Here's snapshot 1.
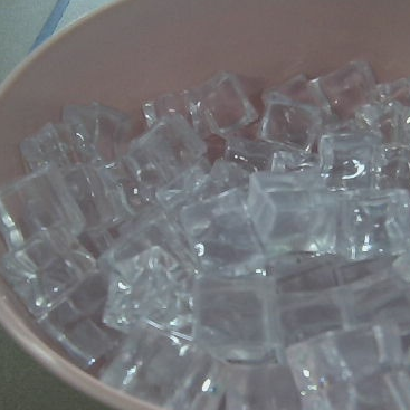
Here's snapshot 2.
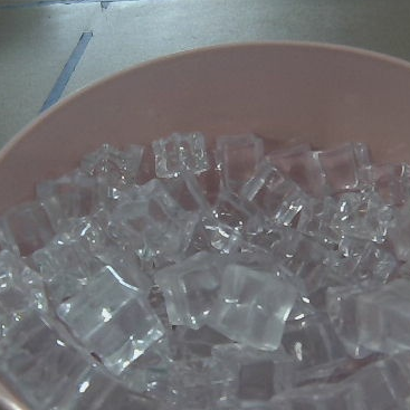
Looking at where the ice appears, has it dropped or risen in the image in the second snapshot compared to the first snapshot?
Risen.
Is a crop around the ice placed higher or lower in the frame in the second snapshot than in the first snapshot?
Higher.
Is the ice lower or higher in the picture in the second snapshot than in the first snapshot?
Higher.
